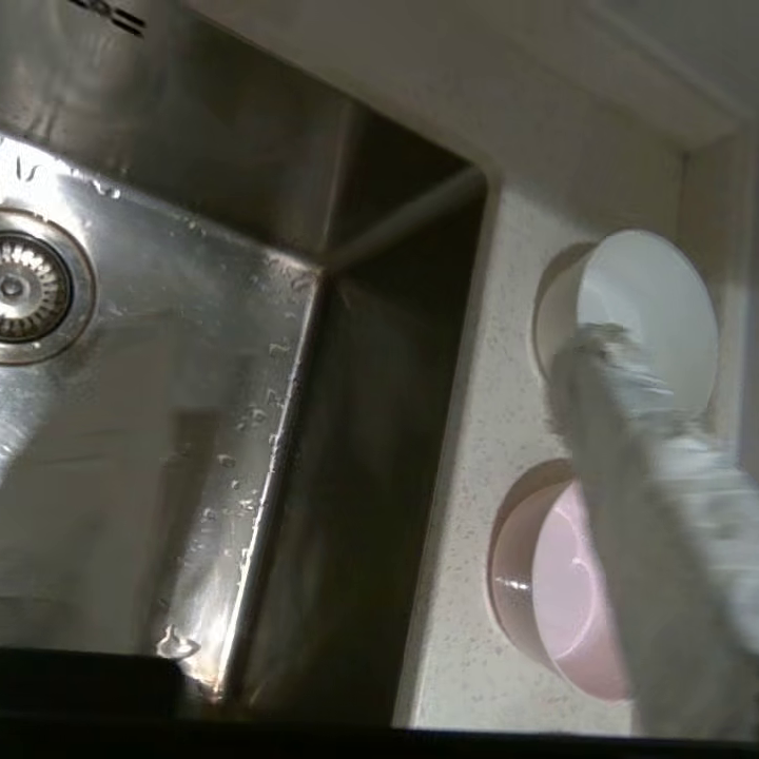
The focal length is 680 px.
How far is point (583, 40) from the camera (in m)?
0.440
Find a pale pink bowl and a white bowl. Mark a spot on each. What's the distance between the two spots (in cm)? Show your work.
Pale pink bowl: at (548, 586), depth ≈ 38.9 cm
White bowl: at (633, 286), depth ≈ 42.5 cm
Offset across the image ≈ 19.0 cm
Depth offset = 42.5 - 38.9 = 3.6 cm
Total distance = sqrt(offset across the image^2 + depth offset^2) = sqrt(19.0^2 + 3.6^2) = 19.3 cm
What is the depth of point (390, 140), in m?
0.427
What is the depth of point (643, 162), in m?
0.489
